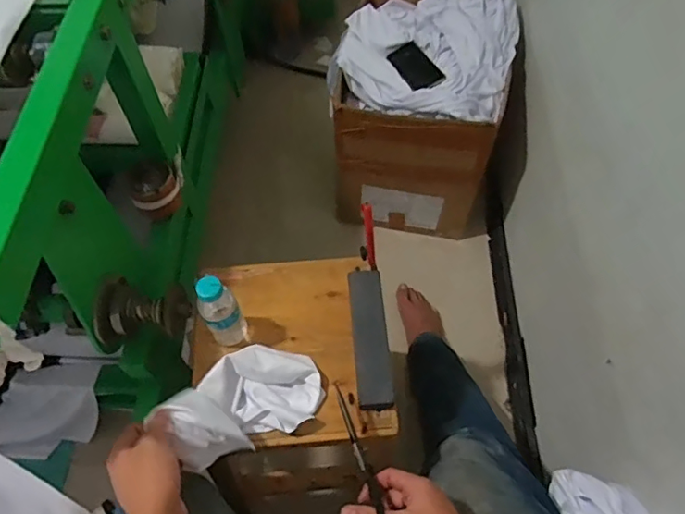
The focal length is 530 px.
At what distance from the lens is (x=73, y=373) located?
105.6 cm

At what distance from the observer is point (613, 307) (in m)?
0.840

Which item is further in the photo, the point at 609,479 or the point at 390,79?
the point at 390,79

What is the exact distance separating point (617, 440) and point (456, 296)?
770 mm

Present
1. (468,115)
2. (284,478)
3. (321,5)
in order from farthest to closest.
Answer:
1. (321,5)
2. (468,115)
3. (284,478)

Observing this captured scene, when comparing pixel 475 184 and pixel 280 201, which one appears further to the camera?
pixel 280 201

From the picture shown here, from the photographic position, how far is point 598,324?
2.927ft

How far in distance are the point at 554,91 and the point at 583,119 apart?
0.719ft

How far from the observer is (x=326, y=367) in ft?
2.399

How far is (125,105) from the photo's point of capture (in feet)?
2.667

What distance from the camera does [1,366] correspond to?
0.483m

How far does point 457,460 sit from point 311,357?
0.262 m

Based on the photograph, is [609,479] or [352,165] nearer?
[609,479]

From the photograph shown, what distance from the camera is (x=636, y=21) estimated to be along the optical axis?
2.836 ft

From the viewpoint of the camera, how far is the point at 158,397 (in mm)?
918

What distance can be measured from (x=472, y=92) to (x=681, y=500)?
84.9 cm

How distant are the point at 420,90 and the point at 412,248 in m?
0.460

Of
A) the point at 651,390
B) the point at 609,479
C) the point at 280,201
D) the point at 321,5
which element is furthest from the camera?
the point at 280,201

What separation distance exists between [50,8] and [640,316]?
0.890 meters

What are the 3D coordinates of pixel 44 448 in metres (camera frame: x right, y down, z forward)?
(-0.650, 0.419, 1.147)

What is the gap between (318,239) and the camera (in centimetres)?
220.6

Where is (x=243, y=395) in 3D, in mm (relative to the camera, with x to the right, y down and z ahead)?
(-134, 188, 714)

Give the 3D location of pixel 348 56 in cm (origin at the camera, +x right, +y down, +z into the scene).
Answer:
(1.4, -46.4, 121.7)
